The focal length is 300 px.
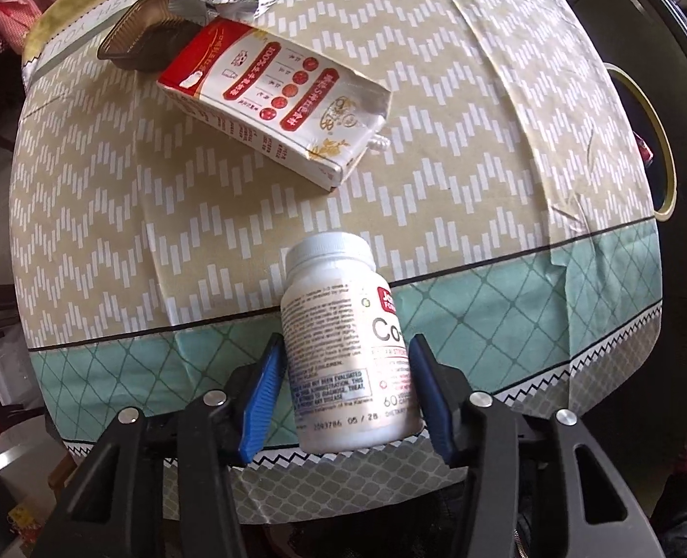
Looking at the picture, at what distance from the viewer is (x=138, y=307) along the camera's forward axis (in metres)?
0.149

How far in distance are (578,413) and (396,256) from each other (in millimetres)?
202

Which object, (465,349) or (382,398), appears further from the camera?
(465,349)

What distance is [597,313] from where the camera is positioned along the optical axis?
0.166 m

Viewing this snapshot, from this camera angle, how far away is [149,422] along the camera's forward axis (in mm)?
68

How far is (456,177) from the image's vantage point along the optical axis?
15.5 cm

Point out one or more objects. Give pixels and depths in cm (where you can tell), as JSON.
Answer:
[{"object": "white pill bottle", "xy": [329, 290], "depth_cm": 10.3}, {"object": "red-and-white carton", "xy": [271, 103], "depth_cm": 11.6}, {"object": "patterned tablecloth", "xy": [448, 143], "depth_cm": 15.4}, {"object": "brown plastic tray", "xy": [138, 40]}]

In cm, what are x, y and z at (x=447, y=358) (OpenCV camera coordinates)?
(5.9, 4.6, 16.0)

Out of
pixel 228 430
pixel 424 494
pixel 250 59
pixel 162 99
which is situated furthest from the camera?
pixel 424 494

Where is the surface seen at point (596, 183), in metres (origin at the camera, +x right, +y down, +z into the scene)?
(0.194, -0.071, 0.161)

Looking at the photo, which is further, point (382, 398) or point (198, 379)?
point (198, 379)

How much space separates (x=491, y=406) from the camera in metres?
0.070

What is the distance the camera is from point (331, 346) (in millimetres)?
95

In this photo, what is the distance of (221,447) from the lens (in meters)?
0.064

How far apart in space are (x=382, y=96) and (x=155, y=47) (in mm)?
142

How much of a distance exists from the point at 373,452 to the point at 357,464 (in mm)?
13

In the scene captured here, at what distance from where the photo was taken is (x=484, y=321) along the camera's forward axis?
16.0 centimetres

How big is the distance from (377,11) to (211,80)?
131 mm
